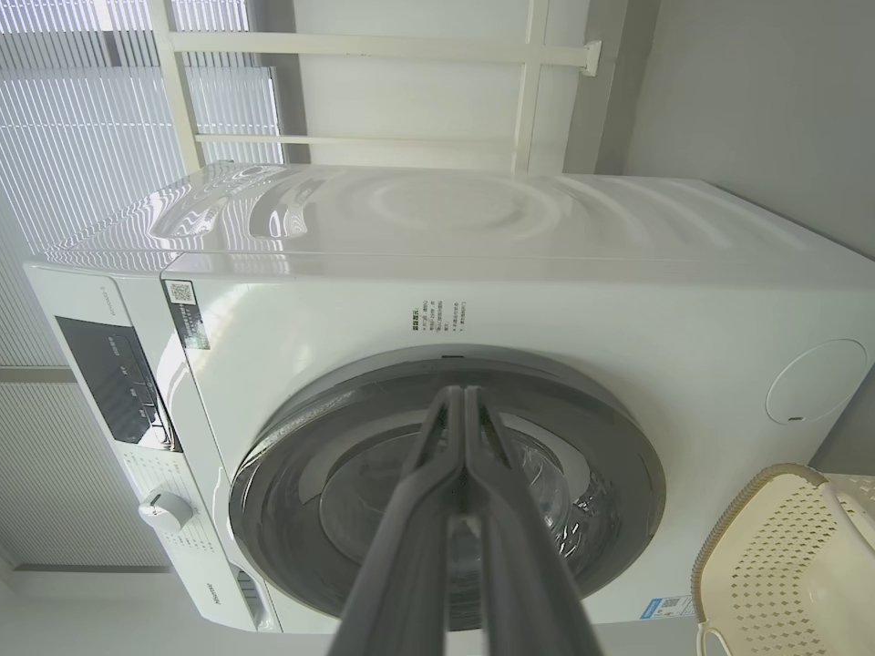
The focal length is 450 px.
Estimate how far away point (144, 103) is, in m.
1.078
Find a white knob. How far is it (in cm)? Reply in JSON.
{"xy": [166, 511], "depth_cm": 49.6}
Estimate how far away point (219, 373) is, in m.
0.408
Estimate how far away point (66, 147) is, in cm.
111.9
